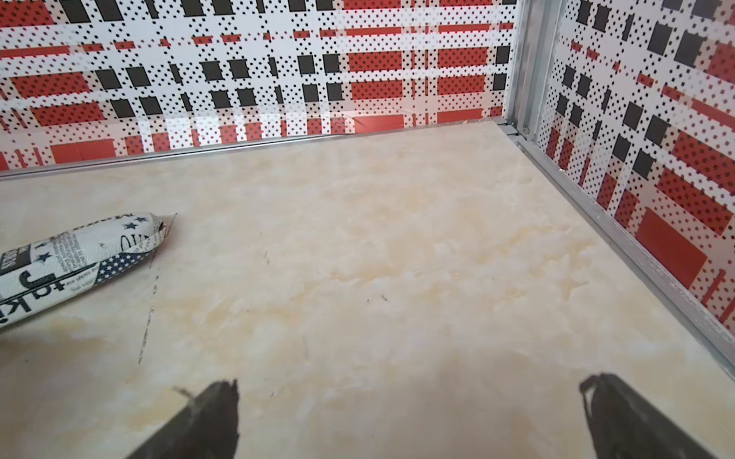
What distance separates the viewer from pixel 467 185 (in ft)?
1.204

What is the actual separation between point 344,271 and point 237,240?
0.334 ft

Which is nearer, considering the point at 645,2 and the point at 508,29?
the point at 645,2

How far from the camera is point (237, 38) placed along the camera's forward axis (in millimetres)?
432

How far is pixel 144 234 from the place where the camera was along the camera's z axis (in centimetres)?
30.6

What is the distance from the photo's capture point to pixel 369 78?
0.469 m

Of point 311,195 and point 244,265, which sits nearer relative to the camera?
point 244,265

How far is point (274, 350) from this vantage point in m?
0.250

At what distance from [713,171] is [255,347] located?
0.367 meters

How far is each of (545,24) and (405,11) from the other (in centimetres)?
17.3

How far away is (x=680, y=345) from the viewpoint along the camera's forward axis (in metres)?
0.221

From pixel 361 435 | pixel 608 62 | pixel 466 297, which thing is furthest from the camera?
pixel 608 62

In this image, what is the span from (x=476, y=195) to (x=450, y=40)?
0.710 feet

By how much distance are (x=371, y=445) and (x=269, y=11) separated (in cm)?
41.6

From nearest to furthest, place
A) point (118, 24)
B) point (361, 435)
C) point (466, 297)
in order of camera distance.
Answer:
point (361, 435), point (466, 297), point (118, 24)

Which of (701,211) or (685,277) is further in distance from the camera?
(685,277)

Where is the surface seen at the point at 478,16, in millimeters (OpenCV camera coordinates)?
(141, -250, 430)

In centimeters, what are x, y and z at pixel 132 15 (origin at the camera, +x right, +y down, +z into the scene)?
(-24.8, -21.5, 40.9)

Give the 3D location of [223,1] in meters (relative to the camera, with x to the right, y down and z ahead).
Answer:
(-0.155, -0.235, 0.408)

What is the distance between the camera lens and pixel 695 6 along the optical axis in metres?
0.249

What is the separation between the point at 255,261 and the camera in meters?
0.312

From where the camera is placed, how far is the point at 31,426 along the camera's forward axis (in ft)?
0.757

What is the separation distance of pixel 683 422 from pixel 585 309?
7.7 centimetres
